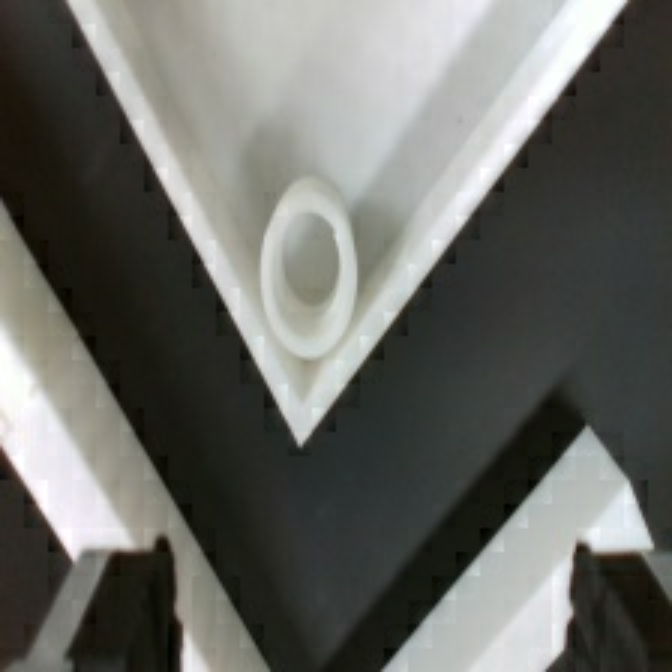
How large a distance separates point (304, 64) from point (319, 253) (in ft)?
0.133

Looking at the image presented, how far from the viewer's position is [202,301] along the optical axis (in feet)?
0.633

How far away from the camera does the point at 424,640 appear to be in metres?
0.216

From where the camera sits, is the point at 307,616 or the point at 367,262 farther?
the point at 307,616

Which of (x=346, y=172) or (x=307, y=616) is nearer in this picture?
(x=346, y=172)

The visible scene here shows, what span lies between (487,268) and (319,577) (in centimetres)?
10.7

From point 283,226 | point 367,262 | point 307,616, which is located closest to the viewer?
point 283,226

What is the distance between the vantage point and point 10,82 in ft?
0.578

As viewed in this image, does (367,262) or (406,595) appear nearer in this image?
(367,262)

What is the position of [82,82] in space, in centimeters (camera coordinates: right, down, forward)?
(-9.6, -5.2, 17.7)

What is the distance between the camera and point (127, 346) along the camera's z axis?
7.68 inches

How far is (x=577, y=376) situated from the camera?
20.6 cm

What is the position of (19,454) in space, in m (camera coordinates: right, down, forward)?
(-0.118, 0.026, 0.175)

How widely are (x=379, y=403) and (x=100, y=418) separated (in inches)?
4.44

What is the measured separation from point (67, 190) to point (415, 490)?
0.158m

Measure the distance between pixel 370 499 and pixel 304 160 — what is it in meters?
0.088

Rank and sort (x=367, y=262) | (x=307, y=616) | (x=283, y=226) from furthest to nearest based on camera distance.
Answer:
(x=307, y=616) → (x=367, y=262) → (x=283, y=226)

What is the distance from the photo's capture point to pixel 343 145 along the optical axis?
184 mm

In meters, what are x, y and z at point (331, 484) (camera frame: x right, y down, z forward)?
(-0.004, 0.038, 0.209)

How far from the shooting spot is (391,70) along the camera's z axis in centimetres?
18.0

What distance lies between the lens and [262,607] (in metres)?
0.218

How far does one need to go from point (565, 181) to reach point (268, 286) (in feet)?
0.394

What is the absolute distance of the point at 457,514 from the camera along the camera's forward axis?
21.4 cm
